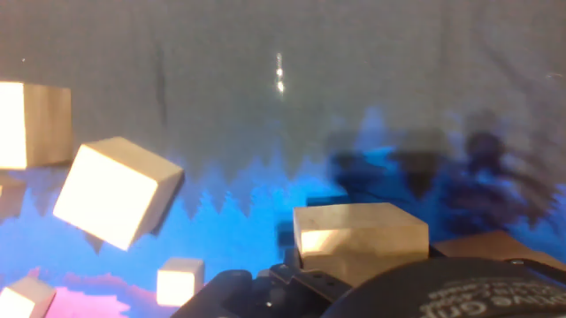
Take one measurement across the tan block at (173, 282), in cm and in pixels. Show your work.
Real span ≈ 3.7 cm
Edge pixels: (157, 282), (202, 282)
Span in the image = 202 - 157 = 45 px
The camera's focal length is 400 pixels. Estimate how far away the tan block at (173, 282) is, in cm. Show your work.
Distance = focal length * real span / span in the image = 400 * 3.7 / 45 = 32.9 cm
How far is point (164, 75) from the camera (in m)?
0.33
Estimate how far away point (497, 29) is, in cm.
31.8
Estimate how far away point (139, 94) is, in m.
0.33
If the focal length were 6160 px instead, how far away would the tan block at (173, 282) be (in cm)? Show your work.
Distance = focal length * real span / span in the image = 6160 * 3.7 / 45 = 506.5 cm
